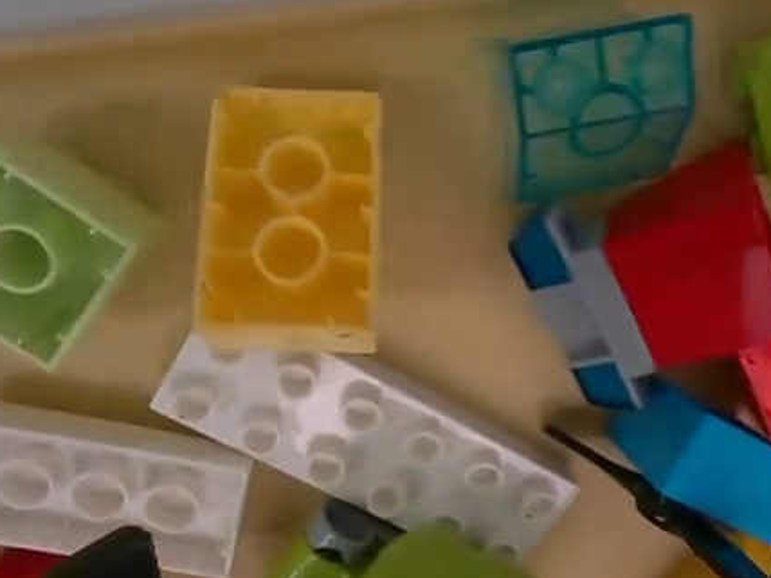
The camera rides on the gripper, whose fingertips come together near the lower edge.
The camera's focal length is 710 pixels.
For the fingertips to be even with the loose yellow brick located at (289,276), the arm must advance 48 mm.
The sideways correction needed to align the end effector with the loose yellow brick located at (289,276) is 33 mm left.
